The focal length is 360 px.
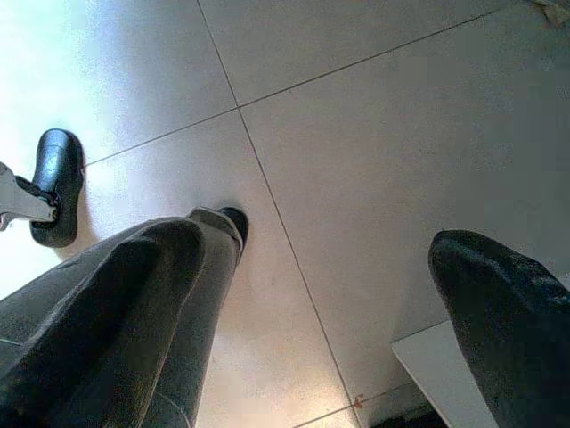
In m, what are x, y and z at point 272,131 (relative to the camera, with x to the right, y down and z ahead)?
(-0.021, -0.128, 0.595)

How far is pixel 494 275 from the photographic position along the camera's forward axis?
0.237ft

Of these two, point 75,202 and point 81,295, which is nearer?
point 81,295

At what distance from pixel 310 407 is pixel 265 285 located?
0.252 m

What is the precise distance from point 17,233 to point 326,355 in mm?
578

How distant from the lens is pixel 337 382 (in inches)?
25.95

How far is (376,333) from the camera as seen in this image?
0.649 metres

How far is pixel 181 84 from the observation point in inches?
22.80

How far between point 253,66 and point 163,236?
552mm

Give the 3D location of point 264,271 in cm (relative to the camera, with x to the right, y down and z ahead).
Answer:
(-3.4, 11.0, 62.5)

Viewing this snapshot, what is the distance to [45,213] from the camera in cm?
56.7

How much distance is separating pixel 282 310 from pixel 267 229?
14.9 centimetres

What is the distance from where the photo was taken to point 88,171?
0.588m

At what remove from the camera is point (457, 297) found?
0.087 m

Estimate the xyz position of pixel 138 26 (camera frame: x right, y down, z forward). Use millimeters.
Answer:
(-232, -289, 567)

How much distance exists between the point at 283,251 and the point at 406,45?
0.403 m

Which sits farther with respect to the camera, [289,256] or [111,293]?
[289,256]

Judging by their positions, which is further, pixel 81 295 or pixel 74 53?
pixel 74 53

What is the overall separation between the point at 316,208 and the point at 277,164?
10.0cm

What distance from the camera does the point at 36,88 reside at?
570mm

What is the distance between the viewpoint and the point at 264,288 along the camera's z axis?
62.9 cm
